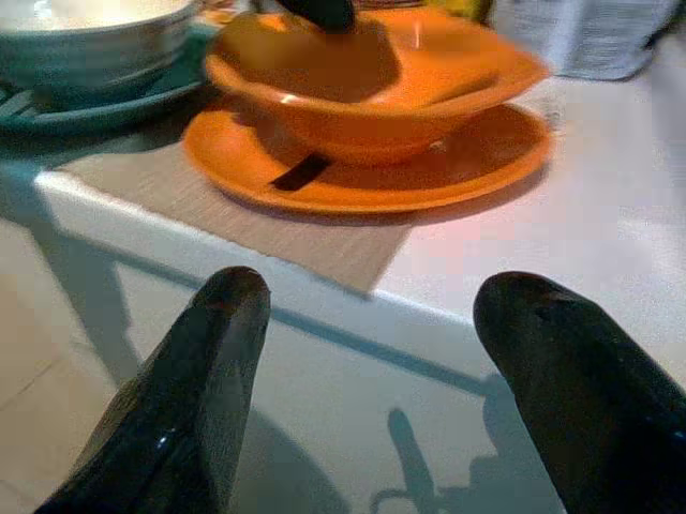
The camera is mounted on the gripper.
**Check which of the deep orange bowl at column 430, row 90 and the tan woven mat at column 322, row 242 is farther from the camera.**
The deep orange bowl

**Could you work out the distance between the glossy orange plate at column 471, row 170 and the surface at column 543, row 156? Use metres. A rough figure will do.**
Approx. 0.04 metres

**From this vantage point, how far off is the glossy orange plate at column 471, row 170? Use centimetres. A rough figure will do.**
Approx. 25 centimetres

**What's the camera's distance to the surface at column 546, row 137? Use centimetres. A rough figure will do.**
Approx. 26 centimetres

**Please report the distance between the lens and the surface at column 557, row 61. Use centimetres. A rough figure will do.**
Approx. 39 centimetres

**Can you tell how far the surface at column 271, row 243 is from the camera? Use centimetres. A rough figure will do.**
Approx. 21 centimetres

